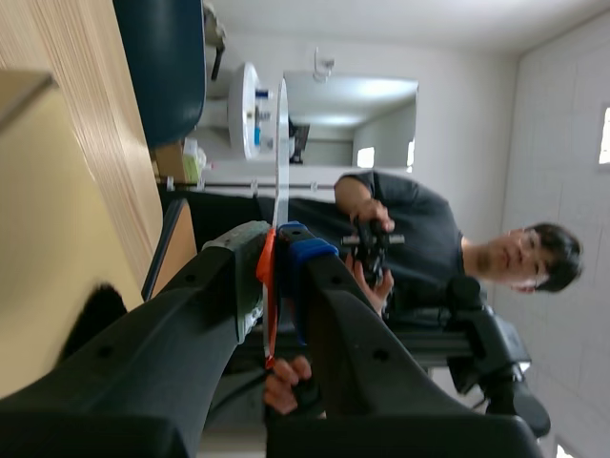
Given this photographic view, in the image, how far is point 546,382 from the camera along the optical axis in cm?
215.2

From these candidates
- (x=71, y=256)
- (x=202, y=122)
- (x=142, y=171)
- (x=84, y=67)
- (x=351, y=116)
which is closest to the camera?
(x=71, y=256)

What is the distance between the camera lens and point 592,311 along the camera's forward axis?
1870 millimetres

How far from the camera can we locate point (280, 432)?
0.04 meters

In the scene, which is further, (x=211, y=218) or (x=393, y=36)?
(x=393, y=36)

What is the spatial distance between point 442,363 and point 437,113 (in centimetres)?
203.2

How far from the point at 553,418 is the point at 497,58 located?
223.3 centimetres

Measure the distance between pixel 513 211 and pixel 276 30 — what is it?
1.94 meters

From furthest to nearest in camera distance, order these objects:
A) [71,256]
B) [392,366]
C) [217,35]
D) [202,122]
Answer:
[202,122]
[217,35]
[71,256]
[392,366]

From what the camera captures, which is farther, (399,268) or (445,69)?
(445,69)

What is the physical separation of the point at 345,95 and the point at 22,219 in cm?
274.0

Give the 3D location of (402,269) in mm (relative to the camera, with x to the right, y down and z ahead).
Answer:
(253, 118, 1029)

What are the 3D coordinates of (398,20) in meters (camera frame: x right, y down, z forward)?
(0.500, -1.169, 2.098)

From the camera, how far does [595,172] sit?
1.88 meters

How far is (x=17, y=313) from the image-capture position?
118 millimetres

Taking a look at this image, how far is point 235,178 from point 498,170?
5.853ft

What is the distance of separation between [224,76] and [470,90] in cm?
162.4

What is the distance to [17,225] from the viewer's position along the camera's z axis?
116mm

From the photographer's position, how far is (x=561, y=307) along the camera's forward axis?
206.3 centimetres

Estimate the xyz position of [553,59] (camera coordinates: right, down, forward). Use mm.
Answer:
(1426, -982, 2164)

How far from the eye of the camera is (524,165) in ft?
7.83

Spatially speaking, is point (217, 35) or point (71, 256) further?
point (217, 35)

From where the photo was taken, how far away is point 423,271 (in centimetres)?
104.0
